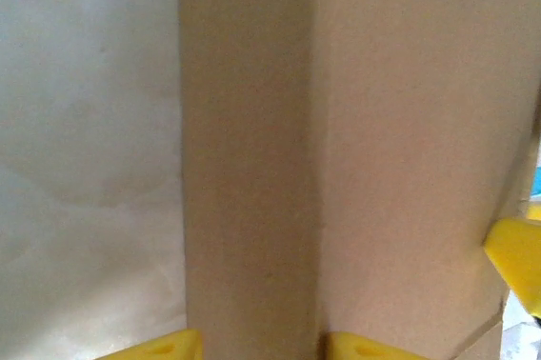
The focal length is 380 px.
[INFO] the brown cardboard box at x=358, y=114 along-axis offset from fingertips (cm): 2.0
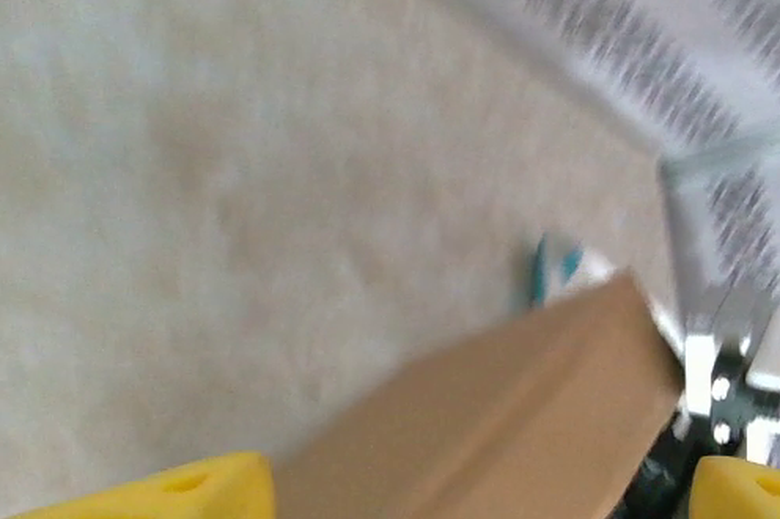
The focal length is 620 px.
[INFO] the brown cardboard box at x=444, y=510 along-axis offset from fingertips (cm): 3.9
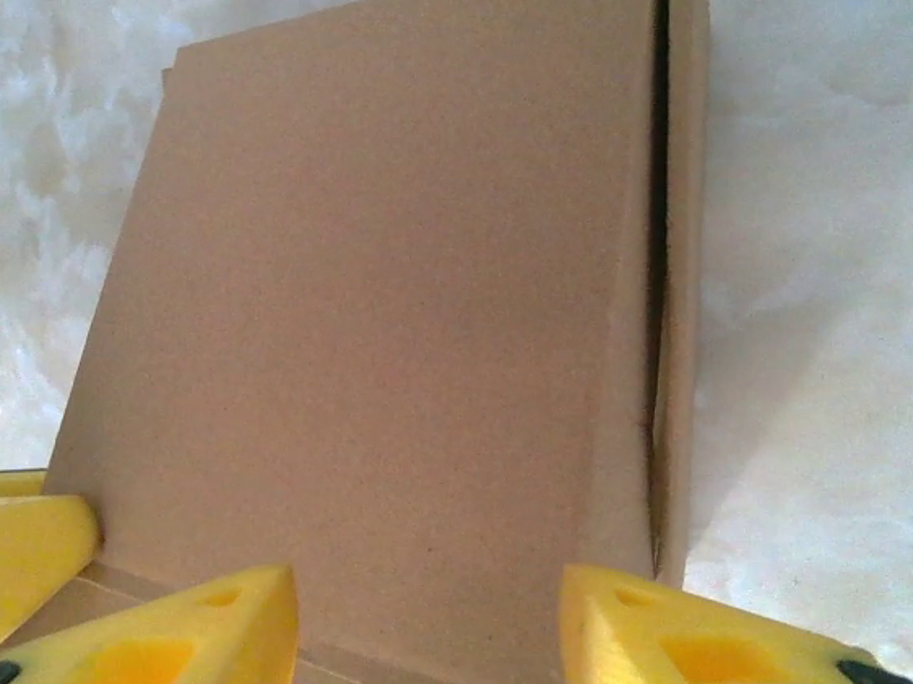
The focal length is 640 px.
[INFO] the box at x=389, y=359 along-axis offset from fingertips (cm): 5.0
